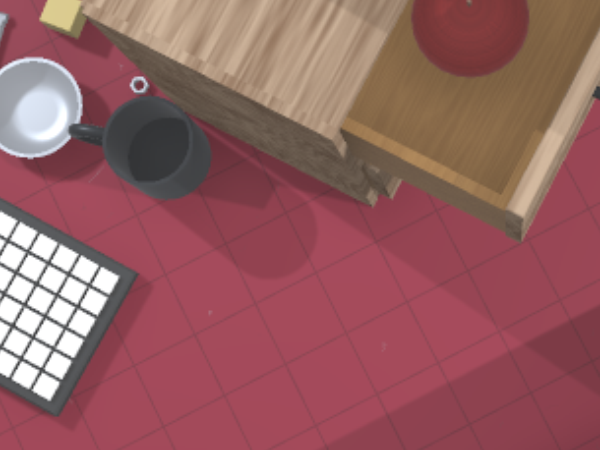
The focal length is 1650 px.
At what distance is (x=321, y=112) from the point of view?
1016 millimetres

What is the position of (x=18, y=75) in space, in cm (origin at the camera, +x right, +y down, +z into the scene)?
(-22.8, -12.1, 136.2)

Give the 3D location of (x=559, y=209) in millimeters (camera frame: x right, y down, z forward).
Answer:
(206, -12, 1306)

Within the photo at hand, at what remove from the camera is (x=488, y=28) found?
109.1cm

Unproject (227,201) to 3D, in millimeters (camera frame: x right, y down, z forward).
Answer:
(-58, -19, 1340)

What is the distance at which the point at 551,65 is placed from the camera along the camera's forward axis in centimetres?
115.4

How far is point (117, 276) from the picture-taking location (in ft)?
4.35

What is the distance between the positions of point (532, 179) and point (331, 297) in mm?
347

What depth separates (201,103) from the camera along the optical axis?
121.2cm

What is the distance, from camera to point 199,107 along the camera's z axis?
1250 mm

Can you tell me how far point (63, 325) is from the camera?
1330 mm

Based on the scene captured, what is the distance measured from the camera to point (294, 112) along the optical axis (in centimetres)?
101.7

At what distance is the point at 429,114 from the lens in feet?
3.81
